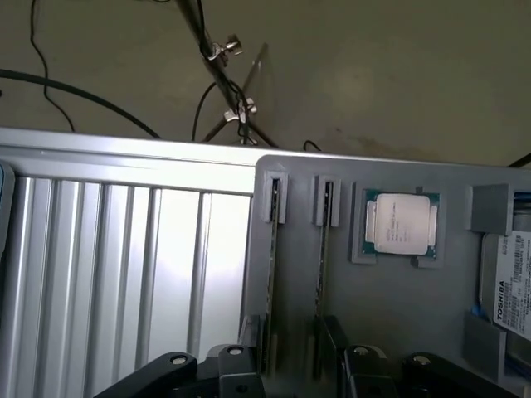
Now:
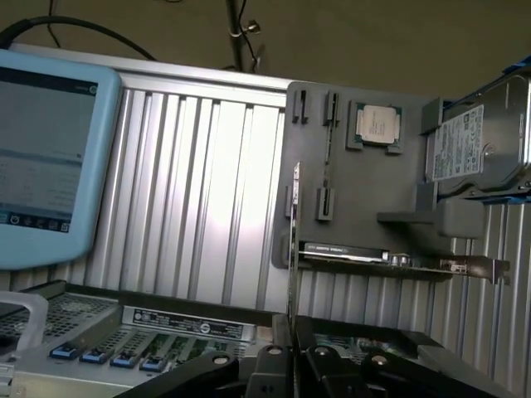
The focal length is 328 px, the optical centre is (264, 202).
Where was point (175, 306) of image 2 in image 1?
out of view
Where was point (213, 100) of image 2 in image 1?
[151, 187]
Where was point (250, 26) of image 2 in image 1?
[229, 44]
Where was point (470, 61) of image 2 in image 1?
[513, 47]
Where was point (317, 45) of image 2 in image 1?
[328, 40]
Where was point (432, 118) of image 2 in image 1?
[494, 219]
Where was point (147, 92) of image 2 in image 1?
[55, 179]
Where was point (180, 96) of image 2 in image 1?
[103, 184]
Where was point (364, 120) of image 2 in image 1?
[378, 219]
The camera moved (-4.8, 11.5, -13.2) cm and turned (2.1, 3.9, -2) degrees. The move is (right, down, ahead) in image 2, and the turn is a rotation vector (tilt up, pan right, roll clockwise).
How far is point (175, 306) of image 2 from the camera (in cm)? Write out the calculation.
In image 1: out of view, so can't triangulate
Estimated depth ≈ 35.5 cm
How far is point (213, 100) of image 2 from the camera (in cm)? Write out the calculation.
In image 1: (151, 187)
Lens distortion: small
With the camera's turn undone = (151, 187) rotated by (-2.1, -3.9, 2) degrees = (126, 194)
Disparity in y = 194 − 100 = 94 px
Pixels from centre = 194 − 202 = -8 px
Depth = (focal length × move down − pixels from centre × move ahead) ÷ disparity = (328 × 11.5 − (-8) × (-13.2)) ÷ 94 = (3772 − 105.6) ÷ 94 = 3666.4 ÷ 94 = 39.0 cm
